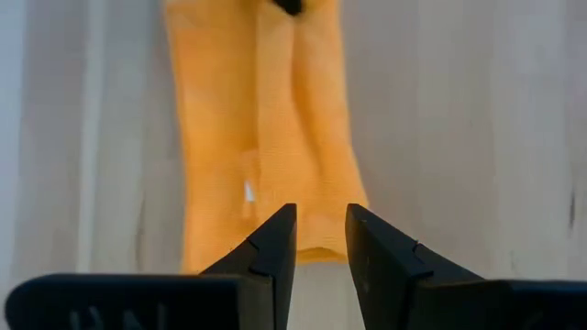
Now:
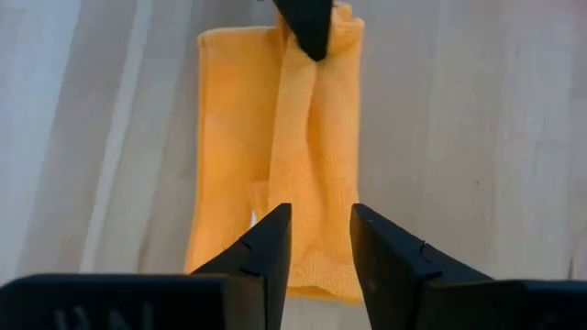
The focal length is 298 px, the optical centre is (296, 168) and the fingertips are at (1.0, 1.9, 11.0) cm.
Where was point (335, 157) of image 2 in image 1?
[324, 117]
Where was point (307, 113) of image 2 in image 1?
[289, 69]
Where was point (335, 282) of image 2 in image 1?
[337, 240]
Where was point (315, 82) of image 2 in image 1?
[294, 38]
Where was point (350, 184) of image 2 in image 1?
[344, 144]
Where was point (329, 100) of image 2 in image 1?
[312, 56]
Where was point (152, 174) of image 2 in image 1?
[136, 157]
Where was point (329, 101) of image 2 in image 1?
[312, 57]
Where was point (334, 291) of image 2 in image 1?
[337, 249]
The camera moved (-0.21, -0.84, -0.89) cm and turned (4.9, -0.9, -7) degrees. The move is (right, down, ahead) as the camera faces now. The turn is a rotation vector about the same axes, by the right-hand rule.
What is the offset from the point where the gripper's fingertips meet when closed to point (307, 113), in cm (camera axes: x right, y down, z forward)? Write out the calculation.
In image 1: (289, 69)
Lens distortion: small
With the camera's turn undone = (289, 69) rotated by (-4.9, 0.9, 7) degrees = (304, 97)
Shift in y = 97 - 113 = -16 px
Pixels from centre = 97 - 168 = -71 px
Depth = (focal length * move down - pixels from centre * move ahead) / shift = (298 * (-0.84) - (-71) * (-0.89)) / (-16) = (-250.32 - 63.19) / (-16) = -313.51 / (-16) = 19.6 cm
Right of the camera = (x - centre x) * depth / focal length = (307 - 296) * 19.6 / 298 = 0.7 cm
Down from the camera = (y - centre y) * depth / focal length = (113 - 168) * 19.6 / 298 = -3.6 cm
From the fingertips = (right, down, depth) - fingertips = (0.7, -3.6, 19.6) - (1.0, 1.9, 11.0) = (-0.3, -5.5, 8.6) cm
Between the fingers? no
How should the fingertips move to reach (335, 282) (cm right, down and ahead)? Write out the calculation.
In image 1: (337, 240)
Lens distortion: small
With the camera's turn undone = (337, 240) rotated by (-4.9, 0.9, 7) degrees = (332, 273)
Shift in y = 273 - 282 = -9 px, too small to triangulate
Depth by eye ≈ 17.7 cm
Right of the camera = (x - centre x) * depth / focal length = (335 - 296) * 17.7 / 298 = 2.3 cm
Down from the camera = (y - centre y) * depth / focal length = (282 - 168) * 17.7 / 298 = 6.8 cm
From the fingertips = (right, down, depth) - fingertips = (2.3, 6.8, 17.7) - (1.0, 1.9, 11.0) = (1.3, 4.9, 6.7) cm
Between the fingers? no
